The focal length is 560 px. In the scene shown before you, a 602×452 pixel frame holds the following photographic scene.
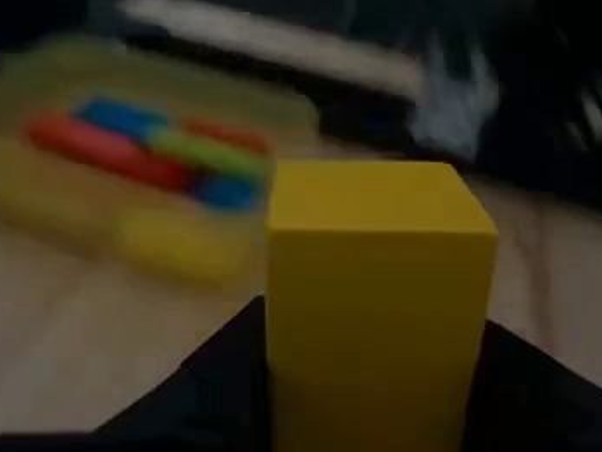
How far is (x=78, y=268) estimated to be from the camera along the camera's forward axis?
0.31m

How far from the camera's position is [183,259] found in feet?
1.00

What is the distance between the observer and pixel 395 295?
2.94 inches

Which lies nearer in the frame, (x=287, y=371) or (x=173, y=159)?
(x=287, y=371)

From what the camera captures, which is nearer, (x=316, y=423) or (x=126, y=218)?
(x=316, y=423)

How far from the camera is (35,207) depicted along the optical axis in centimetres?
31.8

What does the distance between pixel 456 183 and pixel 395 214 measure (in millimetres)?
18

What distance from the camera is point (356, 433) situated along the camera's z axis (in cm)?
8.3

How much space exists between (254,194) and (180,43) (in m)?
0.23

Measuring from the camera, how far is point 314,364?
0.08m

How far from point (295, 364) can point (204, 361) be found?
1.3 cm

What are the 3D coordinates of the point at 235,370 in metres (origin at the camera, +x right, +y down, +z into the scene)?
(-0.009, 0.019, 0.074)

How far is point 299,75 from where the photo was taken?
0.46 metres

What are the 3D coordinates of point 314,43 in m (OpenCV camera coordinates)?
(0.012, -0.166, 0.510)

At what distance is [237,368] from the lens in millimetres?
74

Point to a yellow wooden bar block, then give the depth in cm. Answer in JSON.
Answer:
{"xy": [378, 304], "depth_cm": 7.5}

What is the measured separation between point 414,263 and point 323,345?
17mm

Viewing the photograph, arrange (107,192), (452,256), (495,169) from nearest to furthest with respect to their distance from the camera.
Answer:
(452,256)
(107,192)
(495,169)
